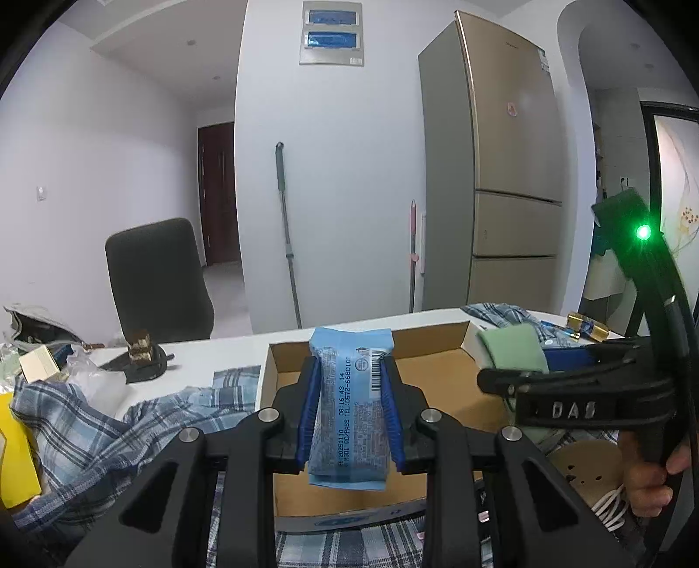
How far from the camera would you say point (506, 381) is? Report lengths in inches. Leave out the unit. 5.5
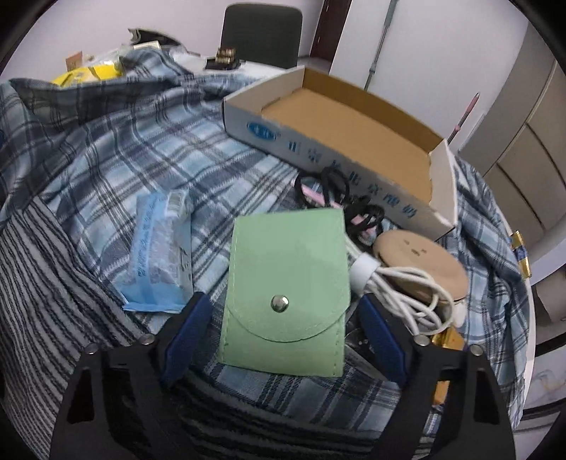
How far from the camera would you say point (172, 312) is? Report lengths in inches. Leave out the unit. 4.0
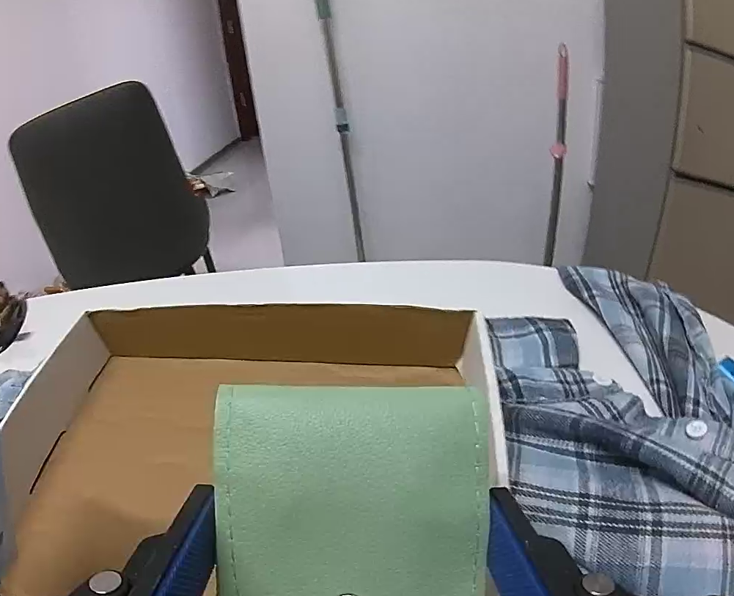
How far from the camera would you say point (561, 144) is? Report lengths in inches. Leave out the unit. 33.4
